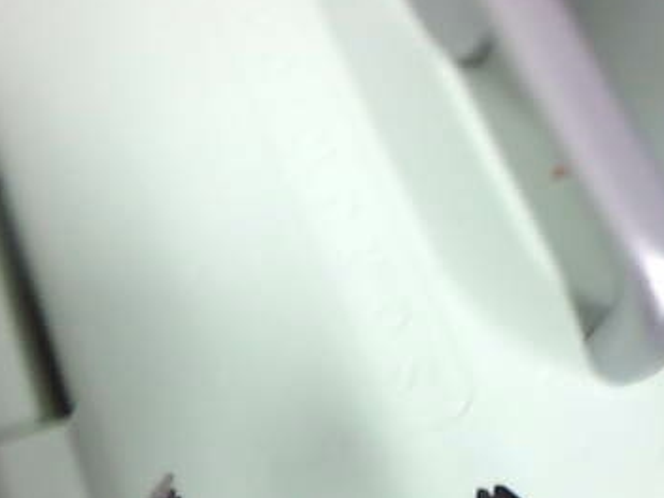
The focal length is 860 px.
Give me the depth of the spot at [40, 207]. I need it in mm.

The spot at [40, 207] appears at a camera distance of 224 millimeters.

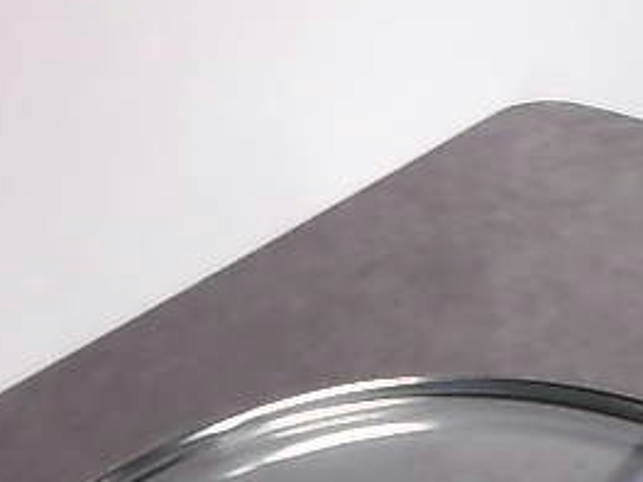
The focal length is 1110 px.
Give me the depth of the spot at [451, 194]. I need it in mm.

The spot at [451, 194] appears at a camera distance of 802 millimeters.

